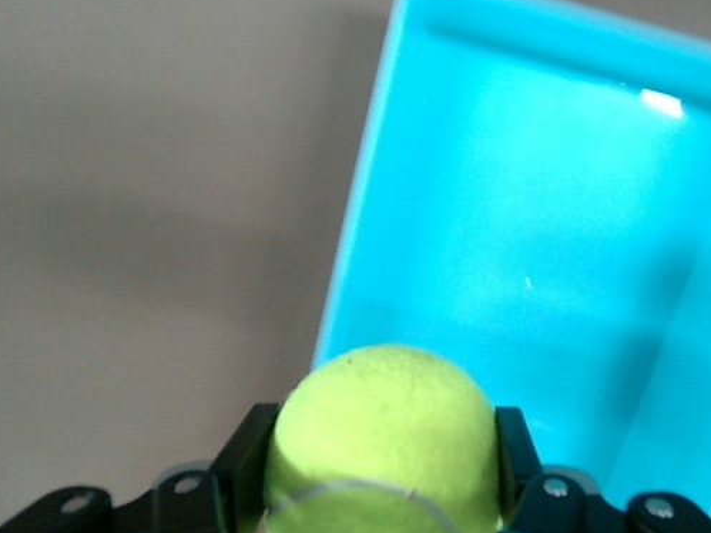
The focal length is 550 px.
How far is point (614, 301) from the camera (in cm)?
39.7
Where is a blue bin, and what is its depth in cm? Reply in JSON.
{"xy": [601, 207], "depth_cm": 38.0}
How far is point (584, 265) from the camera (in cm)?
39.0
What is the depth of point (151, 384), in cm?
40.8
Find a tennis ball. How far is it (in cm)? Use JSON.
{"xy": [383, 471], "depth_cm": 12.2}
